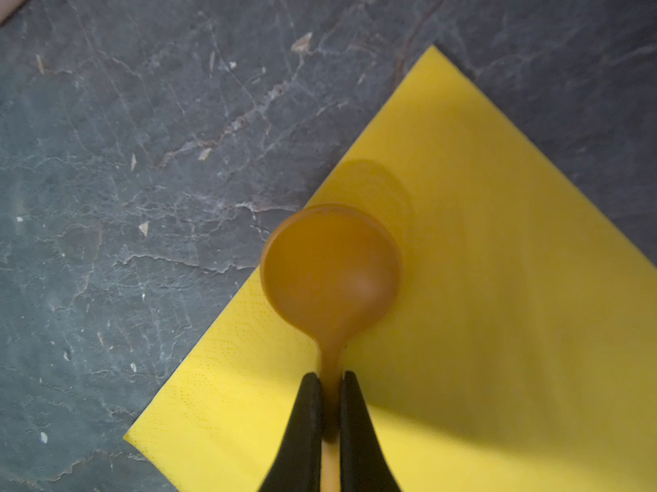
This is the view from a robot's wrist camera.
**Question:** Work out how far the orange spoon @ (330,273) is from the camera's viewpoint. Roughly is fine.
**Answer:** 3in.

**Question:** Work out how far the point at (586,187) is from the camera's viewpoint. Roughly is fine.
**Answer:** 3in.

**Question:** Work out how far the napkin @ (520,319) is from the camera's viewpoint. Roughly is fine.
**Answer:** 3in.

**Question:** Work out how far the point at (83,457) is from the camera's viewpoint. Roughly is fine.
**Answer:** 7in.

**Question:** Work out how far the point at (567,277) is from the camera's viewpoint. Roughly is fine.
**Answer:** 3in.

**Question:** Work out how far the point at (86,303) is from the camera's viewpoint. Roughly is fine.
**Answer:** 5in.

